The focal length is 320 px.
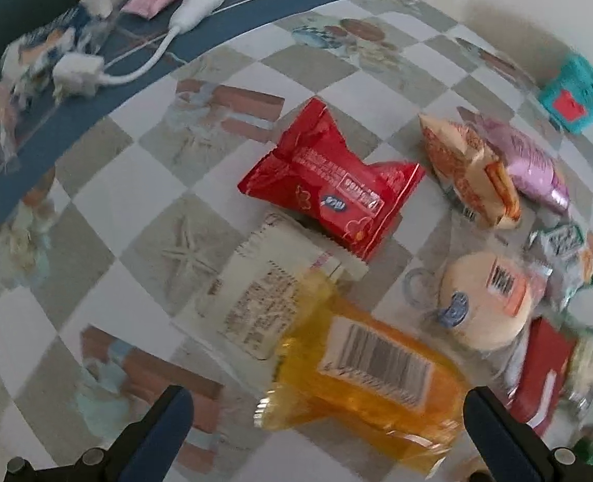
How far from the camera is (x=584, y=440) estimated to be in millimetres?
125

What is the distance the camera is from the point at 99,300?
15.9 centimetres

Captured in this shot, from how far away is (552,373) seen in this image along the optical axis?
0.452 feet

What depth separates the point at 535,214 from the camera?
216 millimetres

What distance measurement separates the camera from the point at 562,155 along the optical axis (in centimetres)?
25.9

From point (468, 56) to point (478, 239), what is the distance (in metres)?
0.268

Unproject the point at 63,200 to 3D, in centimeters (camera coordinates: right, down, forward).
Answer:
(-16.7, -3.7, 18.3)

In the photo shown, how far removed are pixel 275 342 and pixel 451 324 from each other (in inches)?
3.27

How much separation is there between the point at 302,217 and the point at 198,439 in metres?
0.130

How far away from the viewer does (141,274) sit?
0.167 meters

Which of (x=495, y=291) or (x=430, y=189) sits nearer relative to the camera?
(x=495, y=291)

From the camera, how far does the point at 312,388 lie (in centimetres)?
11.1

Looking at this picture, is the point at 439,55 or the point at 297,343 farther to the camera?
the point at 439,55

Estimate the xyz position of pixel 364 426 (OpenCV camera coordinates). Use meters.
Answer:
(0.027, 0.076, 0.113)

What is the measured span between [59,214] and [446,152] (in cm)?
26.6

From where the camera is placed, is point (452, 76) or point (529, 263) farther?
point (452, 76)

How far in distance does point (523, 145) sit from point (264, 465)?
0.271m

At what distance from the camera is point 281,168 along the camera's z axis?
0.161 metres

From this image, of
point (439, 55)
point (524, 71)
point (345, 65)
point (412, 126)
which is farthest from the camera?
point (524, 71)

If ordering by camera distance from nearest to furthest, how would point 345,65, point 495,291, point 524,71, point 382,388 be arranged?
point 382,388
point 495,291
point 345,65
point 524,71

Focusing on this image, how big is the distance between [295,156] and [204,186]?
0.067 meters

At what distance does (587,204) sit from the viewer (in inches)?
9.28

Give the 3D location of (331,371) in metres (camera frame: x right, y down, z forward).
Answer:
(0.013, 0.048, 0.112)
